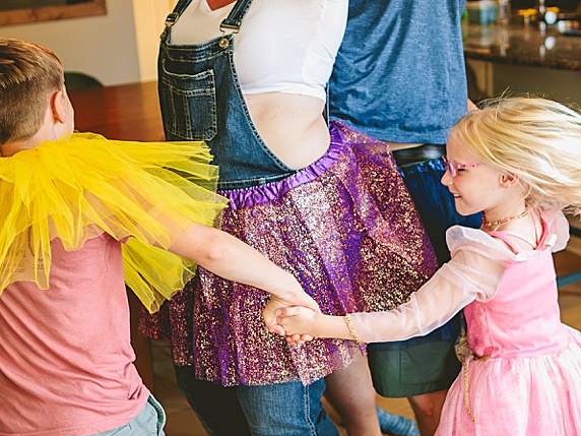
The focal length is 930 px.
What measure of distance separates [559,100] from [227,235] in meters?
2.60

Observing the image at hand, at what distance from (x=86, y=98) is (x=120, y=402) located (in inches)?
98.3

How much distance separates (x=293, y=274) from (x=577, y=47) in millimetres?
2199

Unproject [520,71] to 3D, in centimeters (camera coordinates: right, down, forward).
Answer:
(93, -59, 369)

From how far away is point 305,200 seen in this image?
1601 millimetres

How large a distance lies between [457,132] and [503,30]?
8.52ft

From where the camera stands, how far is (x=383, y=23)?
167cm

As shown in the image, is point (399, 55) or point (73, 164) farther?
point (399, 55)

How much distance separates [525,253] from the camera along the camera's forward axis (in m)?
1.56

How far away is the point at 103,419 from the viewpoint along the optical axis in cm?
144

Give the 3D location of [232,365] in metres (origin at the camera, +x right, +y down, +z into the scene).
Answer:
(-0.10, 0.26, 1.68)

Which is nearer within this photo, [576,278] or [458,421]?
[458,421]

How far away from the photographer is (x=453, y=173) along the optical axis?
1.54 meters

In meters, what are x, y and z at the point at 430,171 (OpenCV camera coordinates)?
(0.27, -0.09, 1.80)

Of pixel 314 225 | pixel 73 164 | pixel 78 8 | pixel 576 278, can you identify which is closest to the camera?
pixel 73 164

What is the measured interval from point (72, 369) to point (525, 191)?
2.53 feet

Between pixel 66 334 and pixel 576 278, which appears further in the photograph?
pixel 576 278

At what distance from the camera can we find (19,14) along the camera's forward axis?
18.4 ft

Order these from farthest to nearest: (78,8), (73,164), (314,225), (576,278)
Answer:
(78,8) → (576,278) → (314,225) → (73,164)

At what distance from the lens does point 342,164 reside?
5.41 ft

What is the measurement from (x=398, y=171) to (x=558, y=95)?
2.09 metres

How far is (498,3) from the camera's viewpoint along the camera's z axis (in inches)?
171

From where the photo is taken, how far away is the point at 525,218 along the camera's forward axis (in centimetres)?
156
